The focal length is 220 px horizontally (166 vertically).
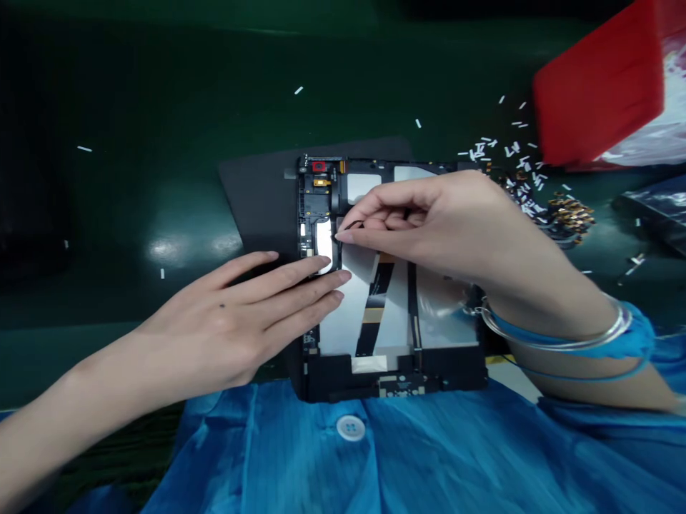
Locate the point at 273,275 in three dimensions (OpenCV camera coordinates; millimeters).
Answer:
(-38, 13, 115)

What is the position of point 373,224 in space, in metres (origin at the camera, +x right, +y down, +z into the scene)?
(0.019, -0.030, 0.165)

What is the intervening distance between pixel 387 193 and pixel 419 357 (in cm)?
16.1

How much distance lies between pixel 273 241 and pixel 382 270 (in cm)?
8.8

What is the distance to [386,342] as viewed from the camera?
7.52 inches

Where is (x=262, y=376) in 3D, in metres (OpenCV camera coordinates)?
(-0.067, 0.132, 0.175)

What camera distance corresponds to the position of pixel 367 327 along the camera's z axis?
17.9cm

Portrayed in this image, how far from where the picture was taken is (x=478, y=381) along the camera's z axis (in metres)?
0.21

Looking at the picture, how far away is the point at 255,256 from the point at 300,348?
0.10 m

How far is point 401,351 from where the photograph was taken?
0.629ft

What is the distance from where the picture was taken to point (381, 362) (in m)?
0.18

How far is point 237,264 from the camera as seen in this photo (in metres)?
0.11

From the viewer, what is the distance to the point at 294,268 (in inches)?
4.85

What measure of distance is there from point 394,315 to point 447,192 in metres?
0.13

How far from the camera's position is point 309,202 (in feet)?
0.54

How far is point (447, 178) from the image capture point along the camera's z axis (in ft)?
0.41
